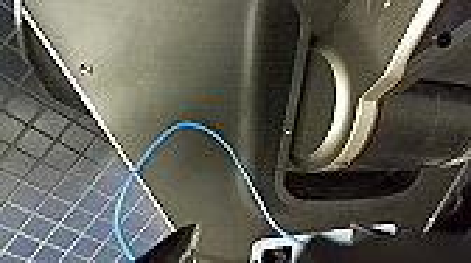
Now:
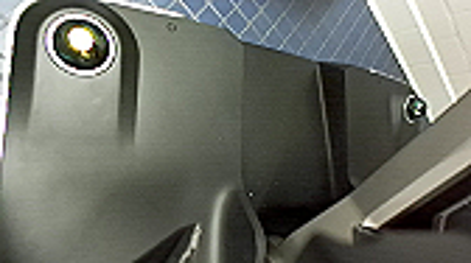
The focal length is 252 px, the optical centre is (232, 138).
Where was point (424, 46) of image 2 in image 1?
out of view
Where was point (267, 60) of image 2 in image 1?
out of view
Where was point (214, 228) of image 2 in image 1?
[252, 31]
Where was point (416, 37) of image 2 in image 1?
out of view
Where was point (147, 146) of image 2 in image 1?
out of view
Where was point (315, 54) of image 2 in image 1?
out of view
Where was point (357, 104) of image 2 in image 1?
out of view
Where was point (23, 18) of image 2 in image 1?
out of view
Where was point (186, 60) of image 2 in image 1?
out of view
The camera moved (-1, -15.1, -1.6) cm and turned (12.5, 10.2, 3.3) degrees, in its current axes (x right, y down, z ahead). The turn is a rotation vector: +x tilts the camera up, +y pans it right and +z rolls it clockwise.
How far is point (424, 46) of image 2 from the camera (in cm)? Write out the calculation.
In image 1: out of view, so can't triangulate
Estimated depth ≈ 84.7 cm
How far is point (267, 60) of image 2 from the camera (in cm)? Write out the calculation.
In image 1: out of view, so can't triangulate
Estimated depth ≈ 39.7 cm
